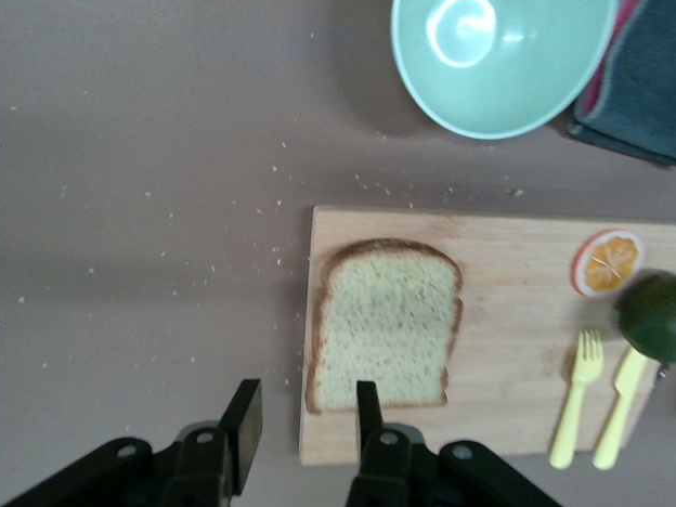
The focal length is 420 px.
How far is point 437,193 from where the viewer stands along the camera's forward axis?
0.995 feet

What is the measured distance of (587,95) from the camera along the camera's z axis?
0.273 meters

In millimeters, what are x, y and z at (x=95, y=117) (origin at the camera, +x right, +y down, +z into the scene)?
(-149, -84, 256)

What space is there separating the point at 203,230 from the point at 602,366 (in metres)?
0.358

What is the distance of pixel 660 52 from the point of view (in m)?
0.266

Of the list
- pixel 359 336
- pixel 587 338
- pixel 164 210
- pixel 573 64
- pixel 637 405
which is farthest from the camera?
pixel 637 405

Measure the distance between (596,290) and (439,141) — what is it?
0.589ft

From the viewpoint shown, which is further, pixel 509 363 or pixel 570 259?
pixel 509 363

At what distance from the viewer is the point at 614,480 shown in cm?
45.4

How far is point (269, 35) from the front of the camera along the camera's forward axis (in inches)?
9.87

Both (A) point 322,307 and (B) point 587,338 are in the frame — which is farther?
(B) point 587,338

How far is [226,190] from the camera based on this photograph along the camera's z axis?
11.15 inches

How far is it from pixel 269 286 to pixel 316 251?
50 mm

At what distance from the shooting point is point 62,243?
0.930ft

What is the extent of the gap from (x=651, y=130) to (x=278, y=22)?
0.835ft

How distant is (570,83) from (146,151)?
0.843 ft

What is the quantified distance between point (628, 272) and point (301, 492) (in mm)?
351

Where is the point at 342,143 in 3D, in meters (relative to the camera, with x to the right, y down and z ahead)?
(0.003, -0.074, 0.281)

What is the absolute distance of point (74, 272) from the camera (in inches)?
11.50

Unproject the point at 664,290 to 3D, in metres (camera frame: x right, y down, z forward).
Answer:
(0.241, 0.028, 0.306)

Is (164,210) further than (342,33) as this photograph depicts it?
Yes

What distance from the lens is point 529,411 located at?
0.381 m

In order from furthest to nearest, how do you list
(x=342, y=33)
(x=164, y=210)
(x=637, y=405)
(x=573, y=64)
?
(x=637, y=405) → (x=164, y=210) → (x=342, y=33) → (x=573, y=64)
